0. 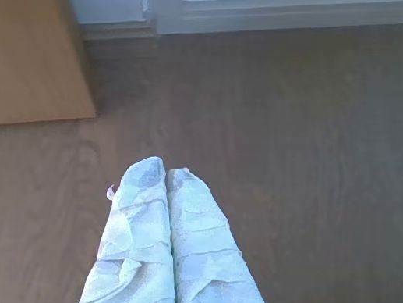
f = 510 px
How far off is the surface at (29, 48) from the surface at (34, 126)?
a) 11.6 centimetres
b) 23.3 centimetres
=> b
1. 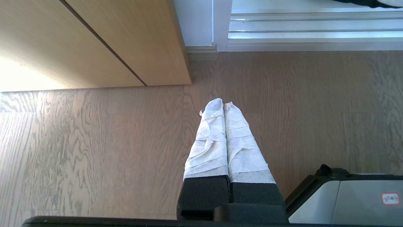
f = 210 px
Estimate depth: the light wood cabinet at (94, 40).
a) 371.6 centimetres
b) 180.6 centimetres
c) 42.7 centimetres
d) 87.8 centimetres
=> c
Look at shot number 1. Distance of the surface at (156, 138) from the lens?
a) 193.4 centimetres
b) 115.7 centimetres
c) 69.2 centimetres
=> c
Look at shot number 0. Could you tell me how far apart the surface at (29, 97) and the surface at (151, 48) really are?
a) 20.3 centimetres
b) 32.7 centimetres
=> a
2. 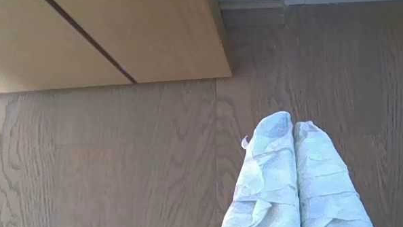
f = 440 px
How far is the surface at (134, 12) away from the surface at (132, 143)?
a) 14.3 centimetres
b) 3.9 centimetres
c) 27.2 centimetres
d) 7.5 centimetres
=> c
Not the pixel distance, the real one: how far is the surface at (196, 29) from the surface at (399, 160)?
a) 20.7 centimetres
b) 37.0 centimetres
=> b
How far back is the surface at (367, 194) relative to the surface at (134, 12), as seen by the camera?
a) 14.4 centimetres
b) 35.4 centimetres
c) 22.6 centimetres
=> a
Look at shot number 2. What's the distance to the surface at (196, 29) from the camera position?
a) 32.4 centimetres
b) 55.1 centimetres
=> b
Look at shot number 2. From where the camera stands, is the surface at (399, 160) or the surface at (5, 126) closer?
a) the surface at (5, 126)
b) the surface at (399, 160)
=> b
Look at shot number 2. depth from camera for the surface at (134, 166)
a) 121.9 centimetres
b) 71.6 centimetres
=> b
